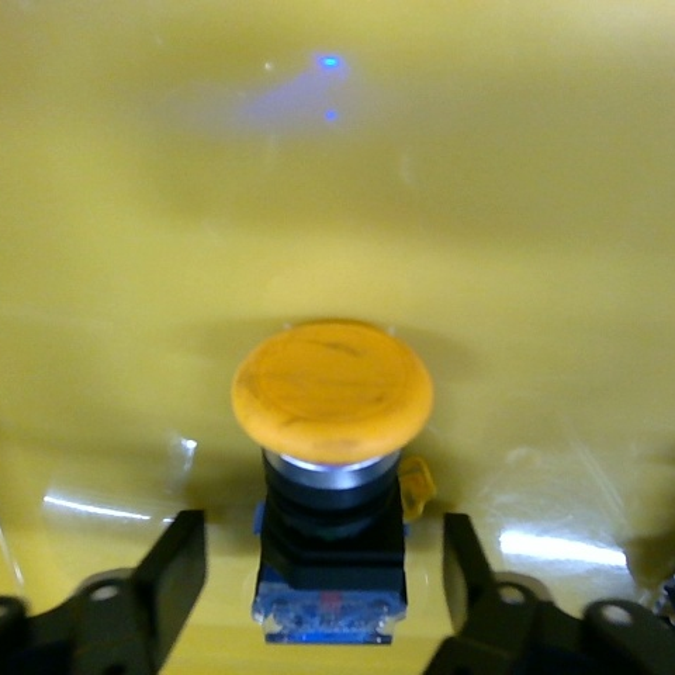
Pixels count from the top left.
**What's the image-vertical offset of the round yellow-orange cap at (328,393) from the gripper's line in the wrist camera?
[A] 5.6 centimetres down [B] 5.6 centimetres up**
[B]

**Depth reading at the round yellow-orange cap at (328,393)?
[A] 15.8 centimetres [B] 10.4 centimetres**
[B]

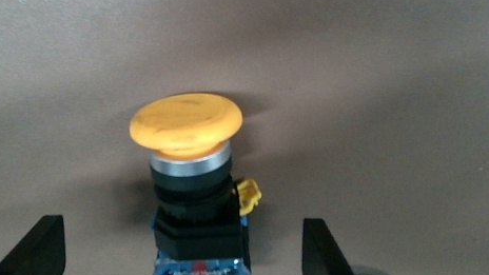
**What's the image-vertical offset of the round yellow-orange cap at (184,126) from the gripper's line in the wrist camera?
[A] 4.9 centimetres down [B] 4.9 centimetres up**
[B]

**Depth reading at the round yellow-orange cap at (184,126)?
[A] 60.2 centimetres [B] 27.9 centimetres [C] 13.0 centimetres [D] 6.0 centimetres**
[C]

